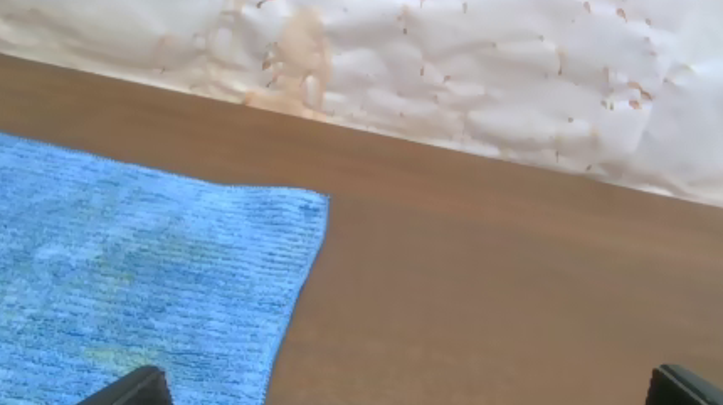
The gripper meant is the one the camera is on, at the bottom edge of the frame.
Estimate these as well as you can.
Robot, is the blue cloth at (73, 266) under 71cm from your finger tips? (Y/N) Y.
